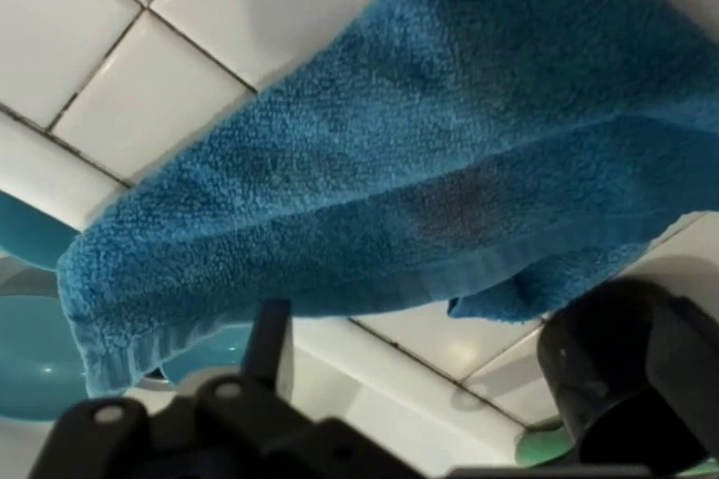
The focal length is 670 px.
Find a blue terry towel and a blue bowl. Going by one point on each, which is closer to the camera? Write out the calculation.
Blue terry towel: at (522, 116), depth ≈ 20.8 cm
Blue bowl: at (4, 355), depth ≈ 51.5 cm
Depths: 20.8 < 51.5
Closer to the camera: blue terry towel
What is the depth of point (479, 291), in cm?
27.3
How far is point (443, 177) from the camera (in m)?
0.241
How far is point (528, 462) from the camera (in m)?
0.368
